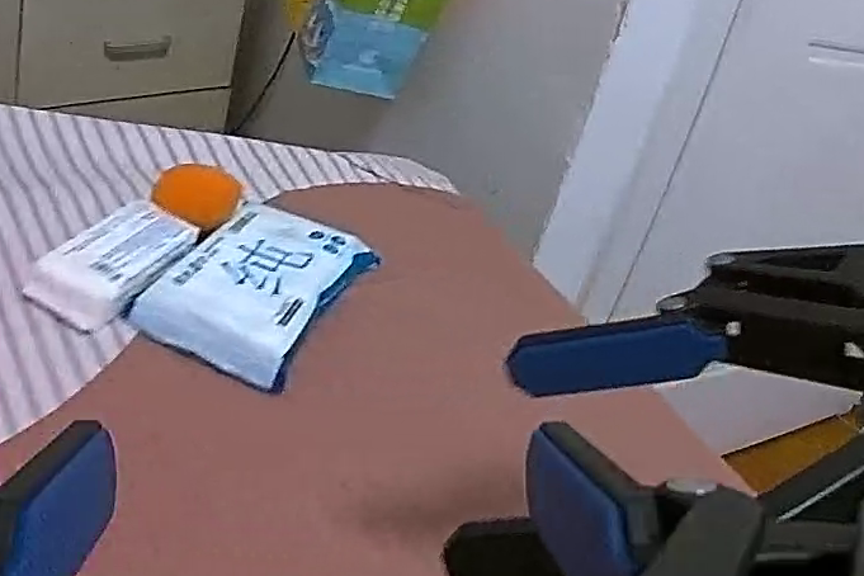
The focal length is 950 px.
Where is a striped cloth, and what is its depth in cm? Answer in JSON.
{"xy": [36, 249], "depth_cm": 47.1}
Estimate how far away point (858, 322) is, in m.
0.198
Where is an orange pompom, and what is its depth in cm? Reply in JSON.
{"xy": [197, 192], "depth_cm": 48.7}
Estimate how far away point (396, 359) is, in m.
0.460
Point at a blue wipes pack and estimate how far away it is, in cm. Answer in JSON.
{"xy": [258, 293], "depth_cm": 45.0}
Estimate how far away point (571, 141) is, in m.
0.856
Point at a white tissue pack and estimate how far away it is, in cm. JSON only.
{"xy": [112, 270], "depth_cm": 43.3}
